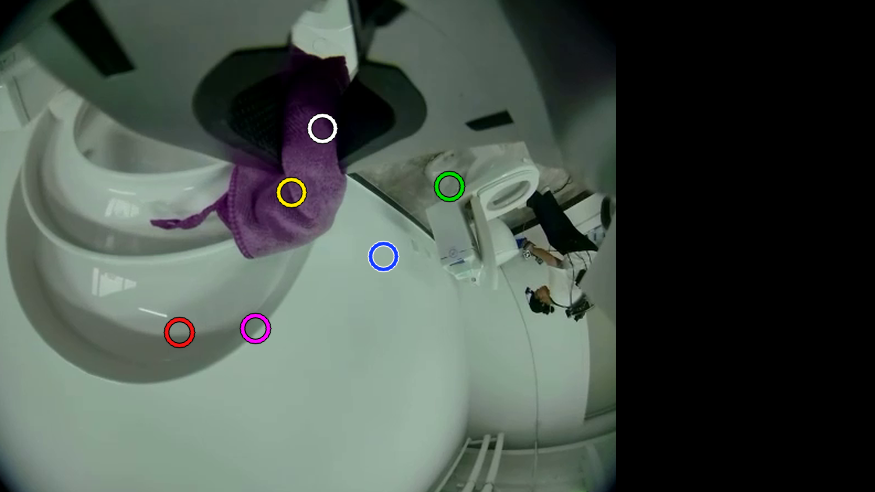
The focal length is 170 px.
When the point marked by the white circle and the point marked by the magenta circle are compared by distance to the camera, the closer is the point marked by the white circle.
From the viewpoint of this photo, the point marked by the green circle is 82.4 cm away.
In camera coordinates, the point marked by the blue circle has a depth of 87.1 cm.
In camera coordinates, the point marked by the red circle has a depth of 11.7 cm.
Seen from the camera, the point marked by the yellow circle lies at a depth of 9.7 cm.
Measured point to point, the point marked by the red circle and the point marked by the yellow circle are 15.3 cm apart.
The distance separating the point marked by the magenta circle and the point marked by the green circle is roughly 123.5 cm.
